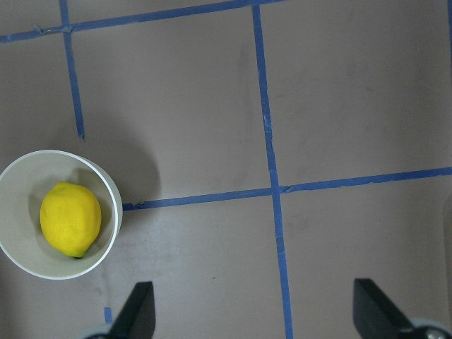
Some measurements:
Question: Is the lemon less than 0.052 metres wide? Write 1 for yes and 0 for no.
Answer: 0

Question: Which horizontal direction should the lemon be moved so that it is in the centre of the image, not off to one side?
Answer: Right

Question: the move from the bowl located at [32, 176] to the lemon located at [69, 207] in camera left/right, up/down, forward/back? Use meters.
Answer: 0.057 metres right, then 0.036 metres down, then 0.022 metres back

